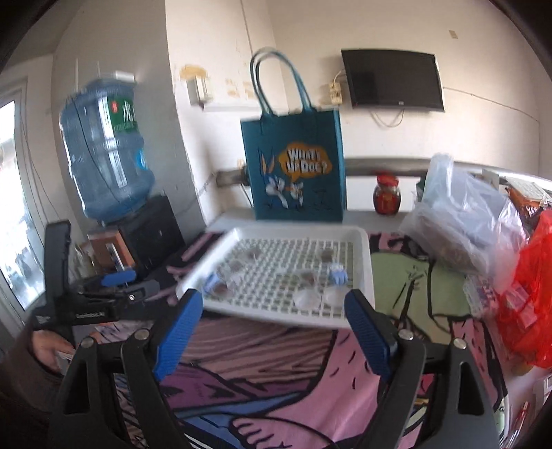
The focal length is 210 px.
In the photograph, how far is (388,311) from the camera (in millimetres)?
269

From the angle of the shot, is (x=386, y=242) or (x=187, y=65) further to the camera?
(x=187, y=65)

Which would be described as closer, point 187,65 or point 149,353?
point 149,353

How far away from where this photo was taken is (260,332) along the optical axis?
28.5cm

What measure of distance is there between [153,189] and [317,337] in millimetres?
711

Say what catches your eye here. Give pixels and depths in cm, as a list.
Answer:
- red-lidded jar [387,194]: 50.1 cm
- wall-mounted screen [393,79]: 100.6 cm

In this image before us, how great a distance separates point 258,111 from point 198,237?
0.76 metres

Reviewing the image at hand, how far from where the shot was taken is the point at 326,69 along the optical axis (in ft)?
3.86

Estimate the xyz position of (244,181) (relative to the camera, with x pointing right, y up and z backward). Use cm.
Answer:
(-9.4, 17.2, -67.9)

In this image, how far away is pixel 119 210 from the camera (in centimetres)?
45.8

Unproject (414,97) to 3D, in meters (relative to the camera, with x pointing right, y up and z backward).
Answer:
(0.988, 0.950, -1.013)

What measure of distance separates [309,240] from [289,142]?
25.9 cm

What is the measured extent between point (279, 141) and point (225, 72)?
1.654 feet

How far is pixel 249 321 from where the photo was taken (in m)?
0.31

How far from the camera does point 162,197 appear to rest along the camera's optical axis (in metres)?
0.60

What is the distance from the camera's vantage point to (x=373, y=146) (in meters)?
1.36

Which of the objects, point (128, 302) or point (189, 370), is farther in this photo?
point (189, 370)

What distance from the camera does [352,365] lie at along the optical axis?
0.21 metres
